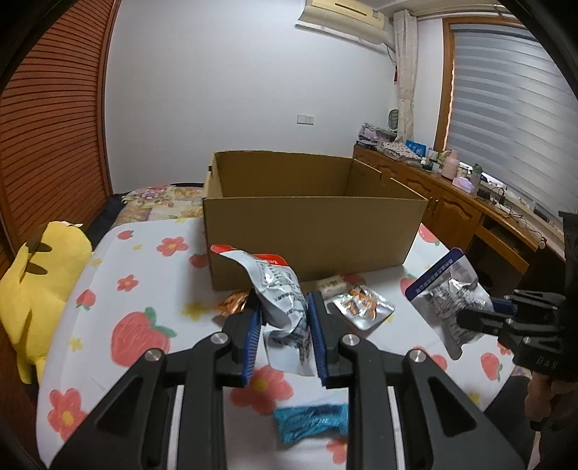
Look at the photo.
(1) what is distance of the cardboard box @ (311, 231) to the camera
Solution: 24 cm
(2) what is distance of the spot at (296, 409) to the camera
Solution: 14 cm
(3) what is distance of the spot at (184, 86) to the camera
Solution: 141 cm
